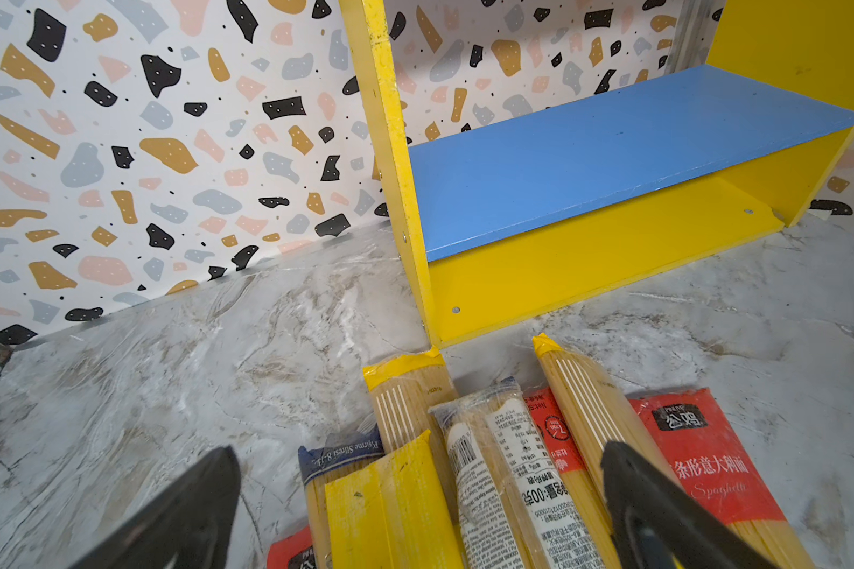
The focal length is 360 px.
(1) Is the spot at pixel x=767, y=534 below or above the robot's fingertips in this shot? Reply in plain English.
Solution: In the shot, the spot at pixel x=767, y=534 is below the robot's fingertips.
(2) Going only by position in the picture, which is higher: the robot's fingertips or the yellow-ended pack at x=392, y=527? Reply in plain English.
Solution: The robot's fingertips are higher in the picture.
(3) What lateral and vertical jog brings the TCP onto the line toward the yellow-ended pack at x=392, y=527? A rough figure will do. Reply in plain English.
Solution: 0.02 m to the left and 0.17 m down should do it.
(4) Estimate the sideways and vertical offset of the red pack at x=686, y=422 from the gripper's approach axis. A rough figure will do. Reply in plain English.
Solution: In the gripper's frame, pointing the fingers straight at the red pack at x=686, y=422 calls for a shift of 0.23 m to the right and 0.16 m down.
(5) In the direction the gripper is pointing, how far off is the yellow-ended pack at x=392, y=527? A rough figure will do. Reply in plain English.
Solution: That'd be 0.09 m.
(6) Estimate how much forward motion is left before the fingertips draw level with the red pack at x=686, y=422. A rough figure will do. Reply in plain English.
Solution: 0.16 m forward.
